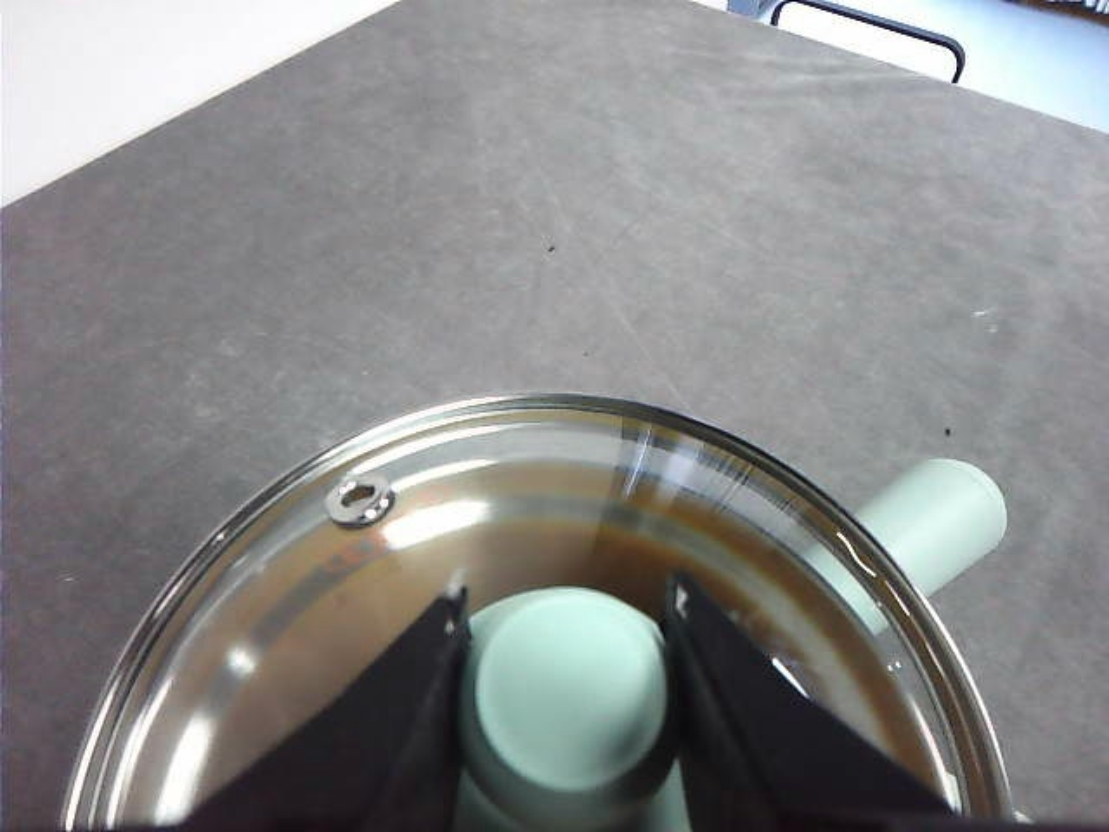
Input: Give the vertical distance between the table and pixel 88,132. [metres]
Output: Around 0.015 m
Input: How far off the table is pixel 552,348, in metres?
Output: Around 0.000 m
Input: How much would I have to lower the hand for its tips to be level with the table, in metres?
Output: Around 0.188 m
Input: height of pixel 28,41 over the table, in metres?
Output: Around 0.079 m
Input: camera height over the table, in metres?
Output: Around 0.301 m
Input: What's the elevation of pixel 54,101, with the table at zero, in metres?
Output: Around 0.042 m
